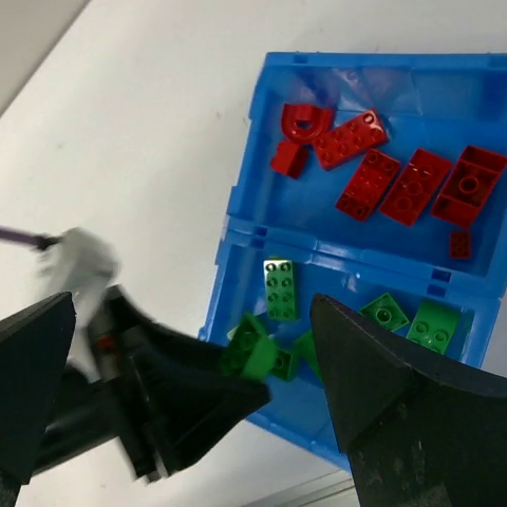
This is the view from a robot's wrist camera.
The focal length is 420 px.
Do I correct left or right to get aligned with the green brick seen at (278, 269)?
For the green brick seen at (278, 269), it's right.
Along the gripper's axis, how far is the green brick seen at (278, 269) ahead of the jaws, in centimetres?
18.3 centimetres ahead.
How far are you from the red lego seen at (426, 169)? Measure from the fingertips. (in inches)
11.9 inches in a straight line.
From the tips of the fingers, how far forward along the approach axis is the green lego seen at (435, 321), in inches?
Looks like 4.0 inches.
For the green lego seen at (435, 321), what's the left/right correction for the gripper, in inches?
Roughly 8.0 inches right.
